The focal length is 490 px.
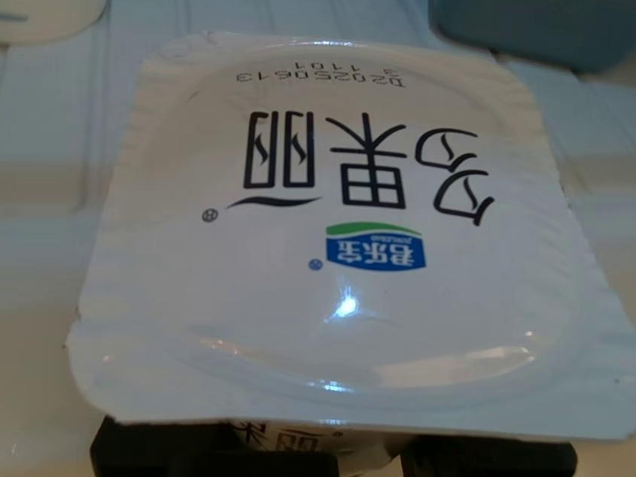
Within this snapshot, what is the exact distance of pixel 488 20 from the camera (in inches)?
9.47

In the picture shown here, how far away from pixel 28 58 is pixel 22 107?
2.8cm

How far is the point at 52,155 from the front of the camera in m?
0.172

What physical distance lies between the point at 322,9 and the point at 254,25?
3.7cm

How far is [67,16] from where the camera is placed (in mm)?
196

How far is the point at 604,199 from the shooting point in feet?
0.716

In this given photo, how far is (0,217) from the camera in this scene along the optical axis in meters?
0.156

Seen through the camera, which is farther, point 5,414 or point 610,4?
point 610,4

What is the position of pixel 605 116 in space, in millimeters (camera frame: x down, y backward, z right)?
(-56, -244, 132)

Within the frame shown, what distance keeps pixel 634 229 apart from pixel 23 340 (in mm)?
230

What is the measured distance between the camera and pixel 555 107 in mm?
241

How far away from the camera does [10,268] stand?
14.8cm

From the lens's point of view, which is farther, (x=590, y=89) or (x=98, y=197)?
(x=590, y=89)

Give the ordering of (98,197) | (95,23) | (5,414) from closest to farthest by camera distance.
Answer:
(5,414), (98,197), (95,23)

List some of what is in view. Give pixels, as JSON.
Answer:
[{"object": "lid", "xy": [348, 238]}]

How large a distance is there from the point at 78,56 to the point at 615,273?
232mm

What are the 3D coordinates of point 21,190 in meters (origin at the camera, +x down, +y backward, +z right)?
(-0.017, -0.162, -0.104)

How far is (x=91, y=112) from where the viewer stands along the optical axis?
0.609 ft
